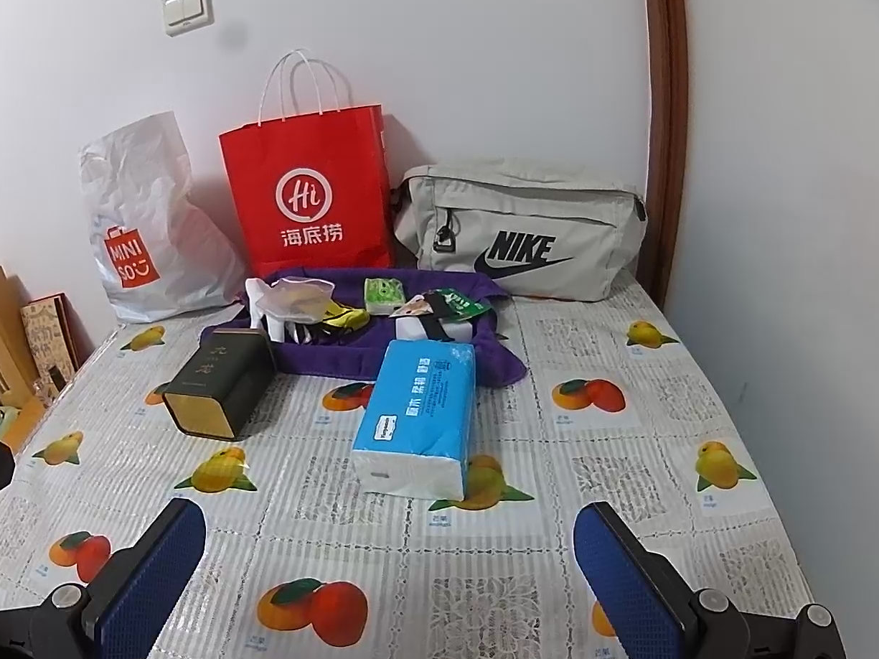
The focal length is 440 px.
**Question:** If you rescaled a life-size picture of the blue tissue pack to the real size of the grey Nike backpack at [546, 233], would it get smaller?
**Answer:** no

**Question:** Suppose a sound pulse were emitted from the camera. Which would it hit sooner, the blue tissue pack or the green snack packet at [382, 291]?
**Answer:** the blue tissue pack

**Question:** Using a heat-style depth colormap where near is light and far is dark, would the green snack packet at [382, 291] or the blue tissue pack be the lighter patch? Answer the green snack packet at [382, 291] or the blue tissue pack.
**Answer:** the blue tissue pack

